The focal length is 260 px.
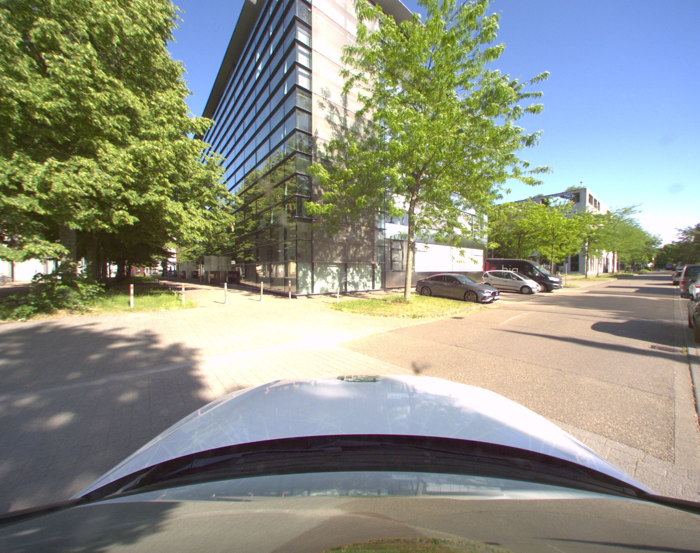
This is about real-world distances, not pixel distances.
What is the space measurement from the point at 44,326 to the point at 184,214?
549 centimetres

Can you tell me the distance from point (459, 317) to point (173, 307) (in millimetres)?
10623

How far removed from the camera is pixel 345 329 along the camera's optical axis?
7.42 m

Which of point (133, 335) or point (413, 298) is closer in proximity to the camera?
point (133, 335)

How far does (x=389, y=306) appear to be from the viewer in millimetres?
10867

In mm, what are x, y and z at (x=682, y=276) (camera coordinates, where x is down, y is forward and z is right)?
(63, 15298, 19125)

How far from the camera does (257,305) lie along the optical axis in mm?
10850

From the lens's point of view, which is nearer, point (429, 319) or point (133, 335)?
point (133, 335)

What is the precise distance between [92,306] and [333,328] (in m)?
7.64

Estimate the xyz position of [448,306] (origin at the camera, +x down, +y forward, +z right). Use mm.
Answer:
(1328, 11355, 4051)

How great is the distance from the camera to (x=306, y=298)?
13.0 meters

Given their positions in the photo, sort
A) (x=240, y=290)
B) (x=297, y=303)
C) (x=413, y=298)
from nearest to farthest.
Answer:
(x=297, y=303)
(x=413, y=298)
(x=240, y=290)

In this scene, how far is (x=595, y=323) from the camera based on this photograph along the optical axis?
8.31 metres

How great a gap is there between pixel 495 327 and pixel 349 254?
9.04m

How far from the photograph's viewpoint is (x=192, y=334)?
6.49m

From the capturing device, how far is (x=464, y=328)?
7587 mm

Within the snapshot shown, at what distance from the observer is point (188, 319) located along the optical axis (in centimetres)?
818

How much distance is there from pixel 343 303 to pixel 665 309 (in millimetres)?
13823

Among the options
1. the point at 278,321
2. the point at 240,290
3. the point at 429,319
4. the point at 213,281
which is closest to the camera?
the point at 278,321

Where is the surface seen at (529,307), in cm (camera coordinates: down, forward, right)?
(144, 1183, 790)

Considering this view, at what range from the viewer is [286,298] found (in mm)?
13101

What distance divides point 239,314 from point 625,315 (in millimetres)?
14054
